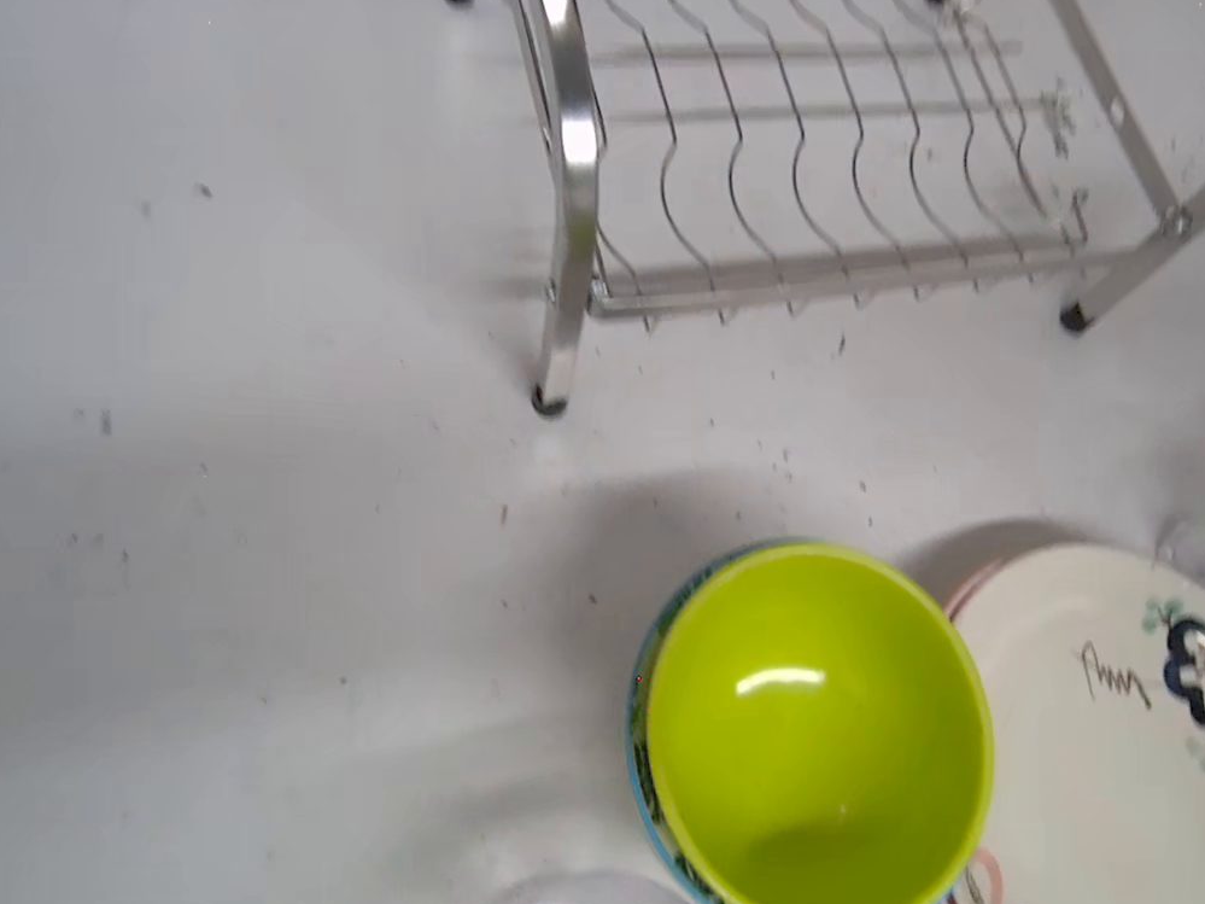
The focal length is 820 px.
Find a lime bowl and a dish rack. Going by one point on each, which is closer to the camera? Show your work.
Lime bowl: pixel (818, 736), depth ≈ 29.2 cm
Dish rack: pixel (824, 109), depth ≈ 47.6 cm
Depths: 29.2 < 47.6
Answer: lime bowl
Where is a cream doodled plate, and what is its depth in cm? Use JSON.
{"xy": [1162, 785], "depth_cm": 35.5}
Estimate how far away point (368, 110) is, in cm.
40.1
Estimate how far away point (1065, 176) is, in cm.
50.9
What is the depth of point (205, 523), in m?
0.320
